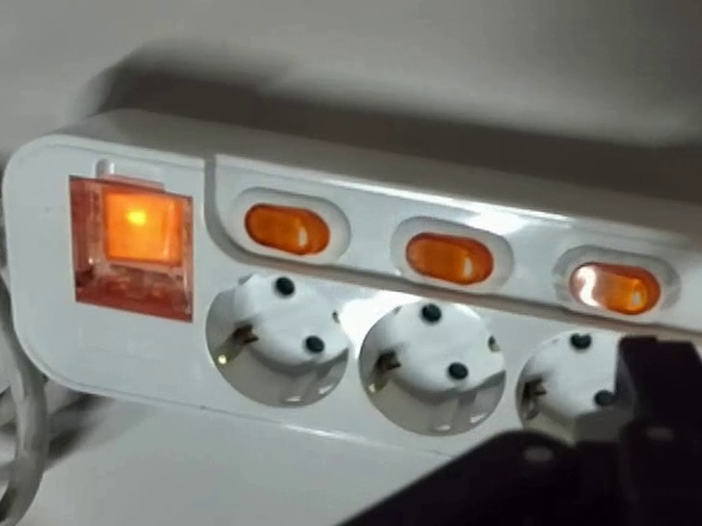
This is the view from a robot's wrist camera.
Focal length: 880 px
Along the viewing direction, how far away is the long white power strip at [108, 352]? Tell me briefly. 10.0 inches, roughly.
What's the distance from my viewpoint to pixel [292, 250]? Tell me briefly. Its depth is about 9.1 inches.
Could you estimate how far pixel [37, 56] is from the camera? Tell me briefly. Depth: 10.8 inches.
Please compute the straight-line distance between the long white power strip at [108, 352] and pixel [48, 365]. Tell me briefly. The distance is about 0.7 inches.
How far from pixel [301, 360] is pixel [292, 250]? Tell me briefly. 1.6 inches
